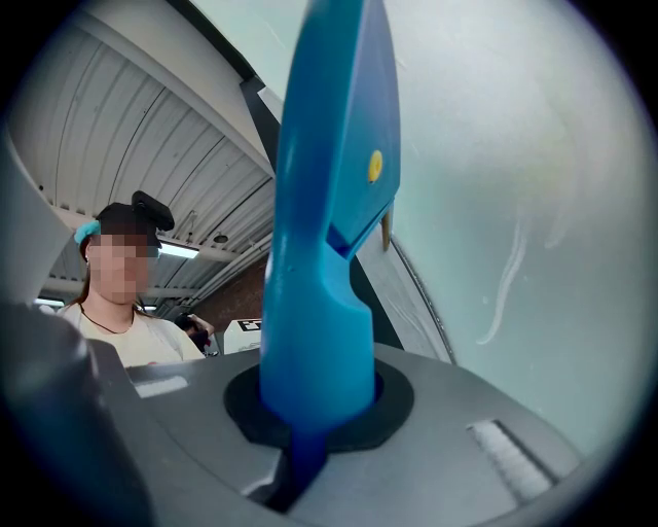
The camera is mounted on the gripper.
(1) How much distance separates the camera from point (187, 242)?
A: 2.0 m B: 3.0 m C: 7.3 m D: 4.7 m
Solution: A
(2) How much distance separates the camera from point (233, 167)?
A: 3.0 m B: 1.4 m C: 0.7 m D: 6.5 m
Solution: B
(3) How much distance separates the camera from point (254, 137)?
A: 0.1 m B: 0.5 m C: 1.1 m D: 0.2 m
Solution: C
